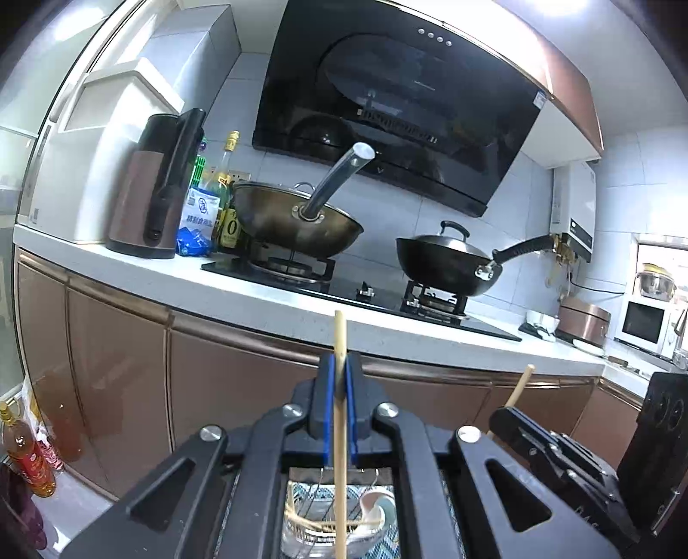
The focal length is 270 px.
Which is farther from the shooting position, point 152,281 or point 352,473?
point 352,473

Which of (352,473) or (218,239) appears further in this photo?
(218,239)

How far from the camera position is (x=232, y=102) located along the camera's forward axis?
2.521 feet

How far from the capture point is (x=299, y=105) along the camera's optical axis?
0.665 meters

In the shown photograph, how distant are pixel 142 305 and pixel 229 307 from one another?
0.489 feet

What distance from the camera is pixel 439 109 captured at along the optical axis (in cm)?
56.3

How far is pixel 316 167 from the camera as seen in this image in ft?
2.821

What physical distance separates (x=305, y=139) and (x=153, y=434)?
2.971 ft

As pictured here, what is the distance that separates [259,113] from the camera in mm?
686

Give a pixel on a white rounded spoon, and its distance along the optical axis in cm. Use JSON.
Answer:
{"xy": [374, 508], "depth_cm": 25.4}

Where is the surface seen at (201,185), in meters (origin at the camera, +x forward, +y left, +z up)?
(0.527, 0.329, 0.246)

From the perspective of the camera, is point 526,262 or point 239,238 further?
point 526,262

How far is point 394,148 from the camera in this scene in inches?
30.30

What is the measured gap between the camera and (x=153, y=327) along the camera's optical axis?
12.64 inches

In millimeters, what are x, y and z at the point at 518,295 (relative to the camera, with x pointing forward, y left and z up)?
(1064, -854, -30)

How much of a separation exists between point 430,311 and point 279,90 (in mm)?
776

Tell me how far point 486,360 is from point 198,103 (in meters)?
1.099

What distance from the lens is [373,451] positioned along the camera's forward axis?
0.213 ft
